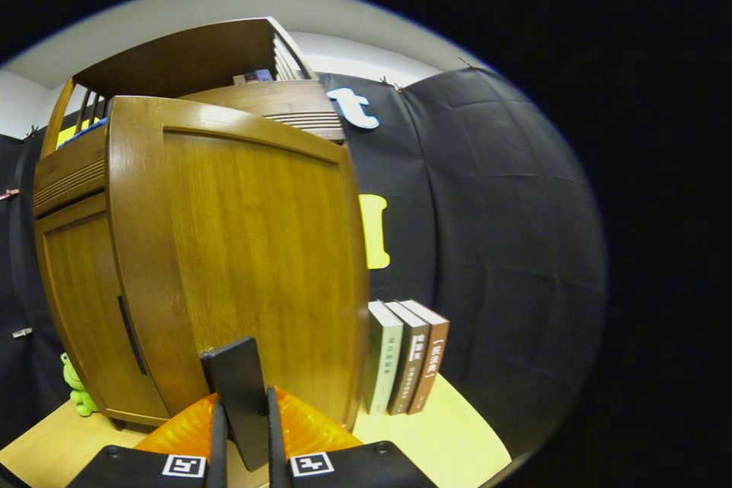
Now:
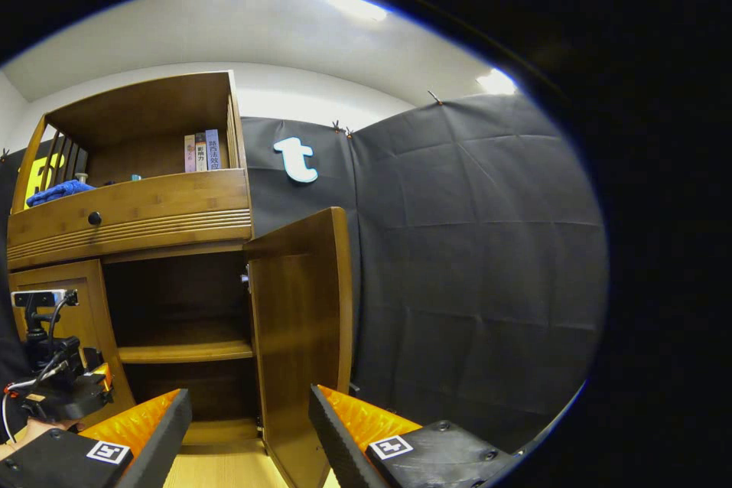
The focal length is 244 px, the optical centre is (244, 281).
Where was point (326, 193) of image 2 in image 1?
[391, 140]
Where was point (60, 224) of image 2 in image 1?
[94, 152]
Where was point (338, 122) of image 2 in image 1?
[385, 77]
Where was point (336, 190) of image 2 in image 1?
[401, 138]
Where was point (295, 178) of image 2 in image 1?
[356, 124]
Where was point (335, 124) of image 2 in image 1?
[382, 79]
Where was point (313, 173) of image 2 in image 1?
[374, 120]
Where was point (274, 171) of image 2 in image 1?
hidden
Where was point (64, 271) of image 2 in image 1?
[99, 202]
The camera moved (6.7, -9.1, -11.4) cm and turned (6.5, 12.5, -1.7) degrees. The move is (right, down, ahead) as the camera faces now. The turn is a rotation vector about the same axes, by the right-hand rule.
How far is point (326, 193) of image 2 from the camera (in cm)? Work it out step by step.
Same point in image 1: (391, 140)
Lens distortion: too large to triangulate
Depth by eye ~ 105.4 cm
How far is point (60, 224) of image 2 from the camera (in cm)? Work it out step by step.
Same point in image 1: (94, 152)
Lens distortion: too large to triangulate
Depth by eye ~ 38.5 cm
